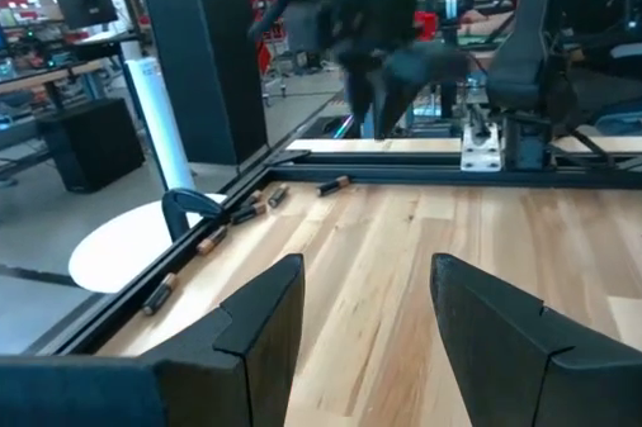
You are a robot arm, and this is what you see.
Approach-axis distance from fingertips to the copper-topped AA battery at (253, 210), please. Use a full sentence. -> The approach-axis offset between the TCP and the copper-topped AA battery at (253, 210) is 40 cm.
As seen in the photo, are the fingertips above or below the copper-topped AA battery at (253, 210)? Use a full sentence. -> In the photo, the fingertips are below the copper-topped AA battery at (253, 210).
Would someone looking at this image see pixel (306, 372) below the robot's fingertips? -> Yes.
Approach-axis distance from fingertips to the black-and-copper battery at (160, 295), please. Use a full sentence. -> The approach-axis offset between the TCP and the black-and-copper battery at (160, 295) is 24 cm.
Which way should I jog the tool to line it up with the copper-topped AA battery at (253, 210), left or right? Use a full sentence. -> The lateral correction needed for the copper-topped AA battery at (253, 210) is to the left.
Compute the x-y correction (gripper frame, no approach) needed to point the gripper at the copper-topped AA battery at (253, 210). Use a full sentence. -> Aligning the claw with the copper-topped AA battery at (253, 210) in the gripper's own frame takes 12 cm left and 14 cm down.
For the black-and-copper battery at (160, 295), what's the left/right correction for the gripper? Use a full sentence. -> Lining my fingers up with the black-and-copper battery at (160, 295) takes a sideways move of 18 cm left.
